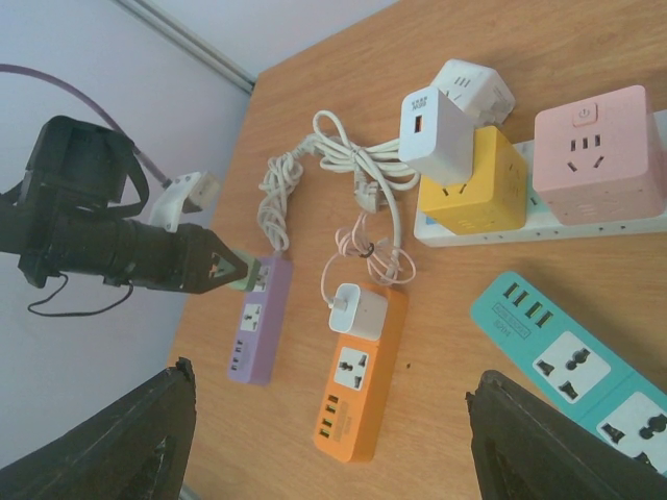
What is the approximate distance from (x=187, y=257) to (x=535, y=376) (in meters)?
0.307

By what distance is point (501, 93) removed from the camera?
363 millimetres

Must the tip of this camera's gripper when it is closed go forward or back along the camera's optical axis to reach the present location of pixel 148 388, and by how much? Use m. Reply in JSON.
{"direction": "back", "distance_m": 0.018}

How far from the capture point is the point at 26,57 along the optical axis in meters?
0.595

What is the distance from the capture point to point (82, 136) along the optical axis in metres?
0.338

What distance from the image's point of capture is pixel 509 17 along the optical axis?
42.5 centimetres

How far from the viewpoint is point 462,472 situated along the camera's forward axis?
31.1cm

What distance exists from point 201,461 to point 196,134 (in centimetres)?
56.2

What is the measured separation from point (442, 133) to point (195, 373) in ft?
1.693

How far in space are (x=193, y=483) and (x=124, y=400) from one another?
21.82 inches

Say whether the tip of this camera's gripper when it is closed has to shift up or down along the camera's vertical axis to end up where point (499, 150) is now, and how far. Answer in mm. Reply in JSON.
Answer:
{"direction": "up", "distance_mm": 101}

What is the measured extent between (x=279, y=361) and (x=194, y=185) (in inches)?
8.99

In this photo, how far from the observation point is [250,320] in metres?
0.508

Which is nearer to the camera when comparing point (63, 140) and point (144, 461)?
point (144, 461)

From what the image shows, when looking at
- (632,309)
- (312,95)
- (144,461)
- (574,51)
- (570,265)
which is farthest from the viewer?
(312,95)

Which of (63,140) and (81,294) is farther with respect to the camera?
(81,294)

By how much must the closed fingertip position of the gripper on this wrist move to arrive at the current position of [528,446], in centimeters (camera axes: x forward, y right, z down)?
(-2.7, 3.3, 0.0)

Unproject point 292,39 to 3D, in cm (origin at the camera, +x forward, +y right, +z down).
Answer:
(70.4, -6.6, -35.9)

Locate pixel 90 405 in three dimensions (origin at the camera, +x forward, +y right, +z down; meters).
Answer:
(0.654, -0.388, 0.256)

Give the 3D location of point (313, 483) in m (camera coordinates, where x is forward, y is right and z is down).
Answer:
(0.401, -0.017, 0.234)

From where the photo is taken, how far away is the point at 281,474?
432mm

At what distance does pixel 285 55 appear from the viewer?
29.56 inches

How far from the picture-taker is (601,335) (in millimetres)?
278

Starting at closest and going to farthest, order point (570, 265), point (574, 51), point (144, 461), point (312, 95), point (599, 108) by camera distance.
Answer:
point (144, 461), point (599, 108), point (570, 265), point (574, 51), point (312, 95)

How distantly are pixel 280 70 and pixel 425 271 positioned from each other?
20.97 inches

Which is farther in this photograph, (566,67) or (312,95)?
(312,95)

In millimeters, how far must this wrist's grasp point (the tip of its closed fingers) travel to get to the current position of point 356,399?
287
